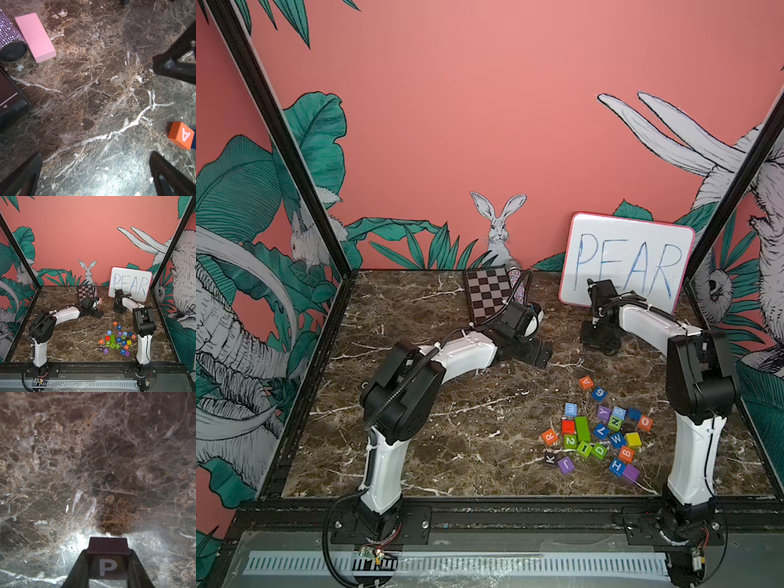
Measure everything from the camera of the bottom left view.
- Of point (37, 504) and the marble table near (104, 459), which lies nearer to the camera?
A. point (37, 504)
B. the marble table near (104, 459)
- B
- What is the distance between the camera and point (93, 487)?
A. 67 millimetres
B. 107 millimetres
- B
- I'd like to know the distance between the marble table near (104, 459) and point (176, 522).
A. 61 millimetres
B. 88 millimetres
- B
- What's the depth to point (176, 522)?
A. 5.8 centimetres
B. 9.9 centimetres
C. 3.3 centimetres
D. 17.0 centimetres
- B
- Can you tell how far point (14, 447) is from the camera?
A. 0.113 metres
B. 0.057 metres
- A
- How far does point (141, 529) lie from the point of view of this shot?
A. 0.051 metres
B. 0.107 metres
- B
